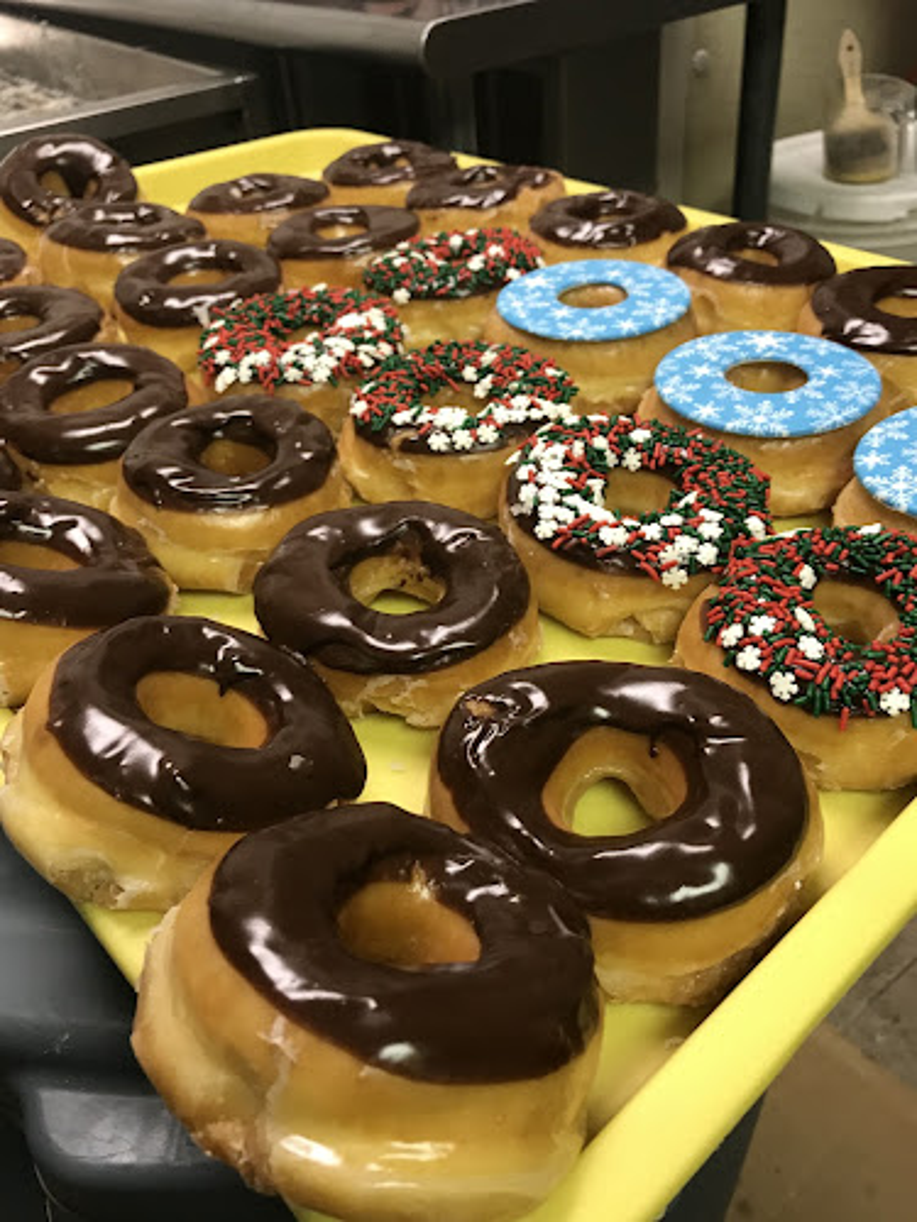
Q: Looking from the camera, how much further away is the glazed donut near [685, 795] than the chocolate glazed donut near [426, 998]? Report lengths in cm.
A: Taking the chocolate glazed donut near [426, 998] as the reference, the glazed donut near [685, 795] is farther away by 7.5 cm.
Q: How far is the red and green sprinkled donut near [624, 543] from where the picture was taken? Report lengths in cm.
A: The distance from the camera to the red and green sprinkled donut near [624, 543] is 49.9 cm.
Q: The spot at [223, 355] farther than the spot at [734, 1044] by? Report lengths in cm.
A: Seen from the camera, the spot at [223, 355] lies further off than the spot at [734, 1044] by about 24.0 cm.
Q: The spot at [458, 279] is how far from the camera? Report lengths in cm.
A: The spot at [458, 279] has a depth from the camera of 66.2 cm.
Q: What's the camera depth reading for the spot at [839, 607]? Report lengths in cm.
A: Measured from the camera, the spot at [839, 607] is 48.6 cm away.
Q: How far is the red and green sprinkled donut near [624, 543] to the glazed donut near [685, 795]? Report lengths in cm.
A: In the real scene, the red and green sprinkled donut near [624, 543] and the glazed donut near [685, 795] are separated by 10.4 cm, point to point.
